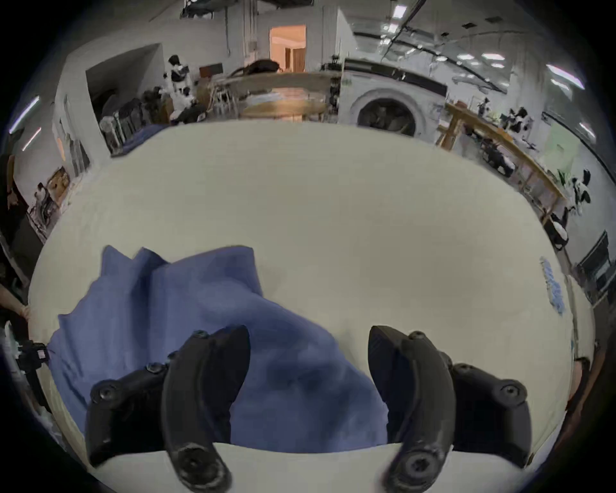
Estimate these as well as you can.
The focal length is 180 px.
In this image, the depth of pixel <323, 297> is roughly 16.7 centimetres.
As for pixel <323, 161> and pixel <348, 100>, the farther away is pixel <348, 100>.
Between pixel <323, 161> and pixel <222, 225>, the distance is 21.2 centimetres.
